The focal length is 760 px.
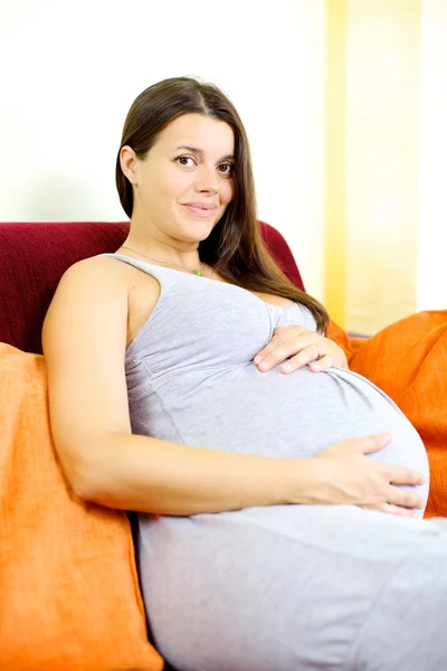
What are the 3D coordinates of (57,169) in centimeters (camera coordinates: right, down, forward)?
(-37, -37, 168)

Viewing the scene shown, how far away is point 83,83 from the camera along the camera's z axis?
174 cm

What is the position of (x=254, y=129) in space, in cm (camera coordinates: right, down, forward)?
(10, -65, 238)

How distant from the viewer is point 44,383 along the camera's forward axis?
44.3 inches

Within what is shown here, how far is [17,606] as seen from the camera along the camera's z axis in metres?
0.87

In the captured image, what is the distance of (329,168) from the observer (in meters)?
2.88

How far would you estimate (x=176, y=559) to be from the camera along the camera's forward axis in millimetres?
985

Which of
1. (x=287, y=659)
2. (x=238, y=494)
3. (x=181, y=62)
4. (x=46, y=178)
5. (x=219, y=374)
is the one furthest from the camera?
(x=181, y=62)

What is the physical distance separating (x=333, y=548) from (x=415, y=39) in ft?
7.42

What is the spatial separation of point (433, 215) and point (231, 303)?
65.7 inches

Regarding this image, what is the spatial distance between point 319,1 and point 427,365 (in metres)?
1.76

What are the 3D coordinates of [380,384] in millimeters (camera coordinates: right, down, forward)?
(329, 102, 1591)

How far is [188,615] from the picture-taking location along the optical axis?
3.03 ft

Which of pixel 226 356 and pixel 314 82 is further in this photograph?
pixel 314 82

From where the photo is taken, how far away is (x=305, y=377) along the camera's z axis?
1.27 metres

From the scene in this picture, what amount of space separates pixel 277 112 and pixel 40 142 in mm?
1087

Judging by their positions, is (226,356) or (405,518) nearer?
(405,518)

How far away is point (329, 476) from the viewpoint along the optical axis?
3.36 feet

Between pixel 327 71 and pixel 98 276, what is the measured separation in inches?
75.3

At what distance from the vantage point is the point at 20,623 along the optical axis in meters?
0.86

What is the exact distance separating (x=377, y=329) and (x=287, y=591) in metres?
2.09

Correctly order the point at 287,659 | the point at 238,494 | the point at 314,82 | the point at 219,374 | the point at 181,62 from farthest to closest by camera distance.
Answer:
the point at 314,82 → the point at 181,62 → the point at 219,374 → the point at 238,494 → the point at 287,659

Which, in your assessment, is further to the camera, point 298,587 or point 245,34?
point 245,34
